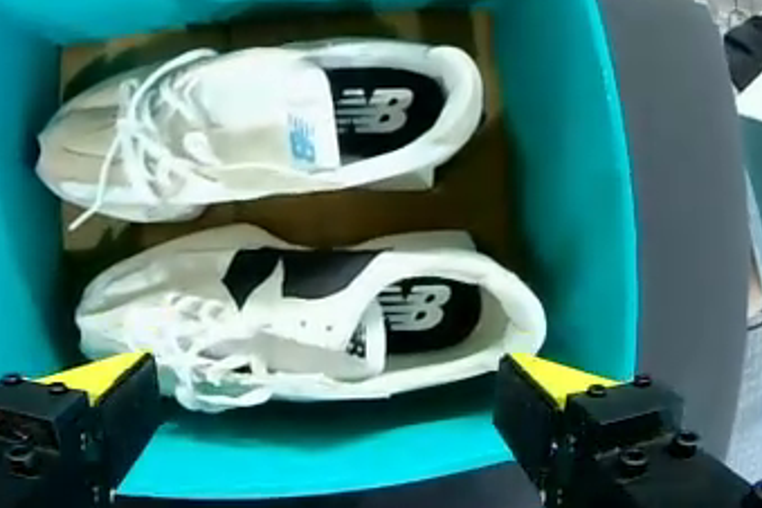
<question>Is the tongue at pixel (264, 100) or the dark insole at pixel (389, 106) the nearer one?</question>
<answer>tongue</answer>
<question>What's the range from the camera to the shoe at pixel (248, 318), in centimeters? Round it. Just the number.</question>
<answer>24</answer>
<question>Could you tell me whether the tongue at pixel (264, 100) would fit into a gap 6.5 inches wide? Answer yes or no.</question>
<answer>yes</answer>
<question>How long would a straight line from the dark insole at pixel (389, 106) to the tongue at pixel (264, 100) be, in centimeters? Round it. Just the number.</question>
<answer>9</answer>
